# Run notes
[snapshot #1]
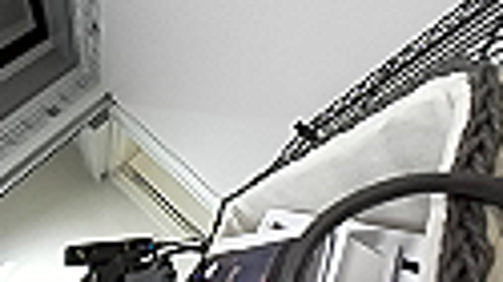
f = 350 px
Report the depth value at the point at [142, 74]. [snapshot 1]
4.3 feet

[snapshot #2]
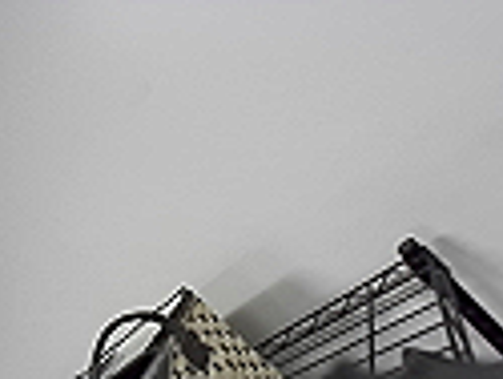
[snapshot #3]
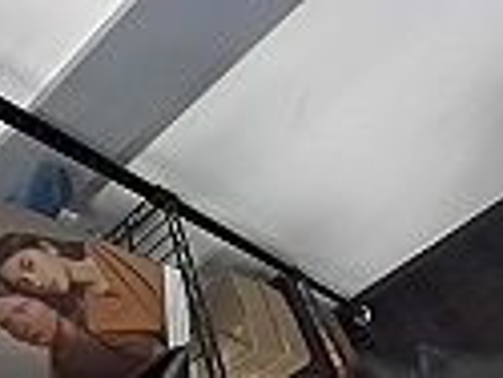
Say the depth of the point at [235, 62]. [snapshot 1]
3.1 feet

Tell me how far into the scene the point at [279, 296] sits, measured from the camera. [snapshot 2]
1.8 feet

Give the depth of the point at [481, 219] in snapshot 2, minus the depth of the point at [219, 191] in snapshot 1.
-4.0 feet

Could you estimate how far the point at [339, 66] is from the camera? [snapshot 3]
1.8 feet

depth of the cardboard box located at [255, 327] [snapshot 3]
2.1 feet

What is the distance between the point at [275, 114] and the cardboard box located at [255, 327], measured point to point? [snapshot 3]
1.2 feet

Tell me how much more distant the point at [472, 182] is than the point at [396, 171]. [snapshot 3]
0.6 feet

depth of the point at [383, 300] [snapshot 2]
1.6 feet

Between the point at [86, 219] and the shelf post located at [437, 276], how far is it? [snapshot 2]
1.9 feet

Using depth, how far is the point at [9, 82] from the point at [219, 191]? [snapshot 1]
3.3 feet

